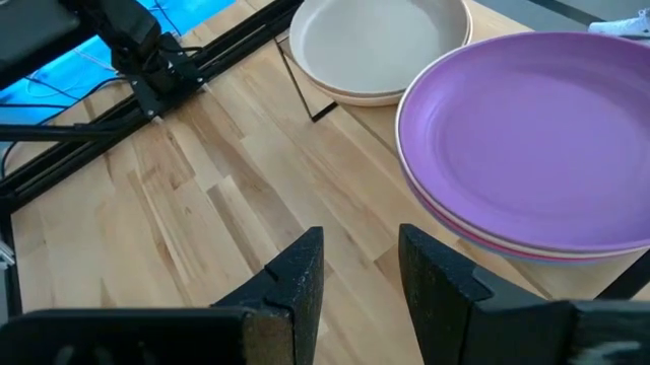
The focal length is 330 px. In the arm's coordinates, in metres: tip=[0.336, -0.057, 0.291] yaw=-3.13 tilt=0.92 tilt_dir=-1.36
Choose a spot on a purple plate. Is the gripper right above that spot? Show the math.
Purple plate: at (524, 112)
Where the gripper would land: (409, 334)
Gap right in the picture: about 0.115 m
Gap up in the picture: about 0.140 m
Picture right, in the arm's axes = (cos(yaw), sin(yaw)) = (cos(-3.13), sin(-3.13)) = (-1.000, -0.012)
Picture up, in the arm's axes = (-sin(yaw), cos(yaw)) = (0.012, -1.000)
Move = gap right * picture right + gap up * picture up = 0.115 * (-1.000, -0.012) + 0.140 * (0.012, -1.000) = (-0.113, -0.141) m
Target = tip + move = (0.336, -0.057) + (-0.113, -0.141) = (0.223, -0.198) m
Length of the move = sqrt((-0.113)^2 + (-0.141)^2) = 0.181 m
Lined up (within 0.02 m)? 0.181 >= 0.02, so no
